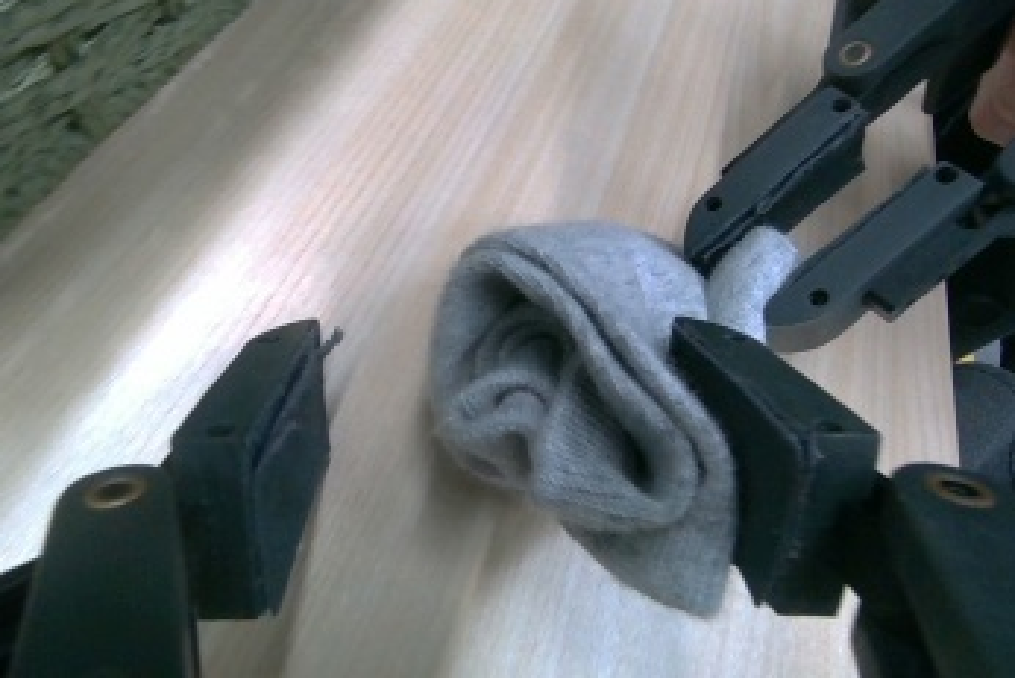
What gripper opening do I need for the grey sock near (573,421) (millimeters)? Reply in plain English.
Width-wise, the grey sock near (573,421) comes in at 35 millimeters.
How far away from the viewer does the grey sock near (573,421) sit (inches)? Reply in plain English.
The grey sock near (573,421) lies at roughly 3.1 inches from the camera.
